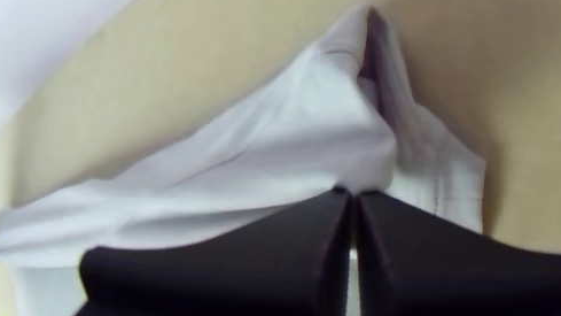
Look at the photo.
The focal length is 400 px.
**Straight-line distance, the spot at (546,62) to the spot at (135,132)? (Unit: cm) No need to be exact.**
28 centimetres

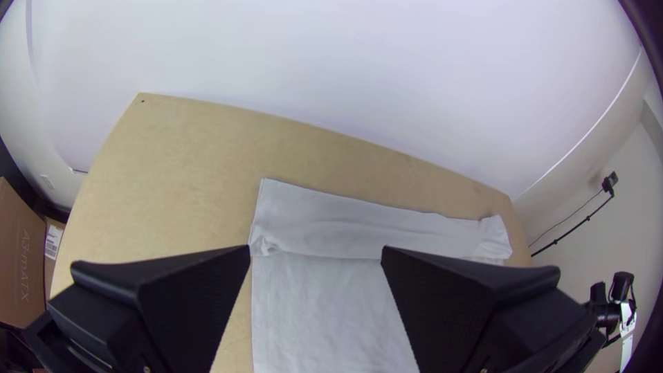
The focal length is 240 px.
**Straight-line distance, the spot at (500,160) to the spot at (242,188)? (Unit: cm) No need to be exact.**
78 centimetres

